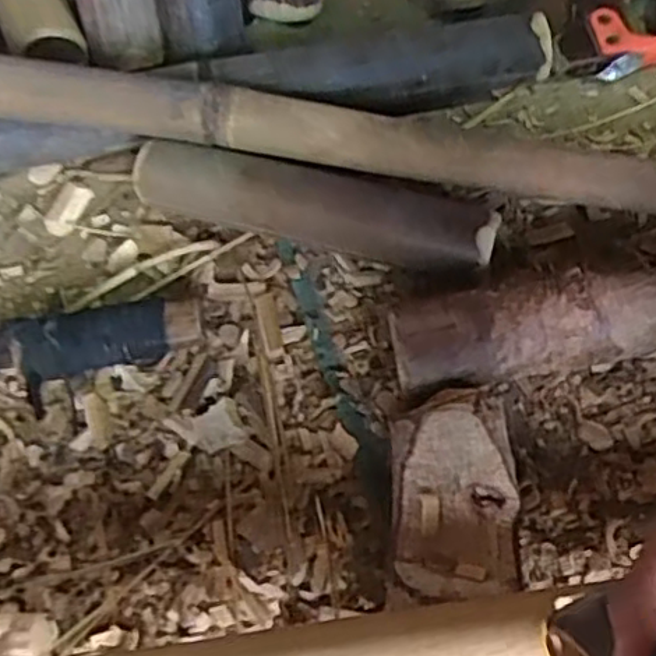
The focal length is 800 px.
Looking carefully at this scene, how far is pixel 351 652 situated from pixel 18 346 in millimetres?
318

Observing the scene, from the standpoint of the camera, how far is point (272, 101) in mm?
577

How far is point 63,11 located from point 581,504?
0.571 meters

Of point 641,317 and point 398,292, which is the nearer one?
point 641,317

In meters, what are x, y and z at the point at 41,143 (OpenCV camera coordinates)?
(-0.208, -0.135, 0.626)

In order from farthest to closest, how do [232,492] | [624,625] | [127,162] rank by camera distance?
[127,162] > [232,492] > [624,625]

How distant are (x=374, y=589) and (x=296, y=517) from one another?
6.8 centimetres

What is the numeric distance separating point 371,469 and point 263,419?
82 mm

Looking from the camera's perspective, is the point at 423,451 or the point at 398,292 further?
the point at 398,292

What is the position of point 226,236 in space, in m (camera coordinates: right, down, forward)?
(-0.075, -0.069, 0.624)

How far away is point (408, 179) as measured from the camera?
58.7cm

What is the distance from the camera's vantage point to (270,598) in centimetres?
49.4

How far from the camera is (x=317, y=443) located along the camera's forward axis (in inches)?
21.25

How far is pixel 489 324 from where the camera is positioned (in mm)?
500

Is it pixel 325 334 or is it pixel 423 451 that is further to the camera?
pixel 325 334

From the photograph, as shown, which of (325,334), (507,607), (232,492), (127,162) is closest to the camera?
(507,607)

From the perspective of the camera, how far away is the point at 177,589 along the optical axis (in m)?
0.496

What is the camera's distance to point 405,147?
575 mm

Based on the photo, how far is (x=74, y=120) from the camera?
57.8 centimetres

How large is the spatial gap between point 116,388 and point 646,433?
36.4 cm

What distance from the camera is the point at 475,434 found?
0.475 metres

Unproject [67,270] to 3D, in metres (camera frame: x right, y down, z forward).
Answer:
(-0.188, -0.041, 0.616)

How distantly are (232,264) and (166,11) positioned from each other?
20.8 cm
